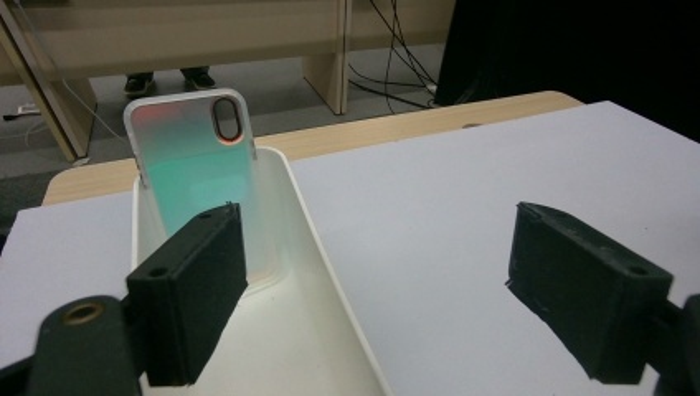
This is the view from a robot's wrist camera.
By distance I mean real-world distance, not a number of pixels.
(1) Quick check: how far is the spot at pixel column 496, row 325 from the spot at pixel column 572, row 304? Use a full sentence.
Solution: The spot at pixel column 496, row 325 and the spot at pixel column 572, row 304 are 22.1 cm apart.
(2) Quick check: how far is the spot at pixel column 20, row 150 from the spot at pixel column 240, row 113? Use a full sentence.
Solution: The spot at pixel column 20, row 150 and the spot at pixel column 240, row 113 are 184.9 cm apart.
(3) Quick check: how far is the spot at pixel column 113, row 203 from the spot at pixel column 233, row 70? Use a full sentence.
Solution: The spot at pixel column 113, row 203 and the spot at pixel column 233, row 70 are 221.0 cm apart.
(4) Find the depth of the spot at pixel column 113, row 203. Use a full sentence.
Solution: Seen from the camera, the spot at pixel column 113, row 203 lies at a depth of 35.3 cm.
